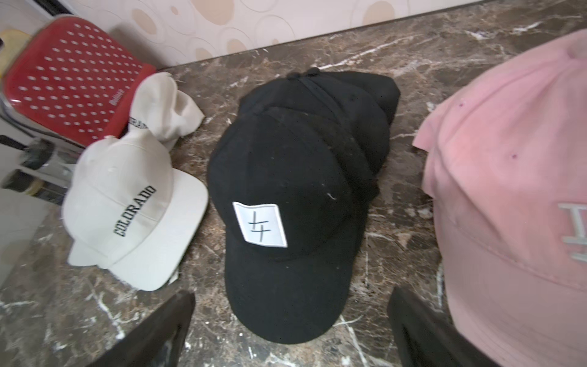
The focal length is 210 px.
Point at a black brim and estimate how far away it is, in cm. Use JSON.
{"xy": [286, 296], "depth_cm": 21.5}
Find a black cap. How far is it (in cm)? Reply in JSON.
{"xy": [298, 157], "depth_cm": 17.5}
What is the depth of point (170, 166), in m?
0.39
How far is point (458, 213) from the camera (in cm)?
17.3
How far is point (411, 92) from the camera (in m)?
0.29
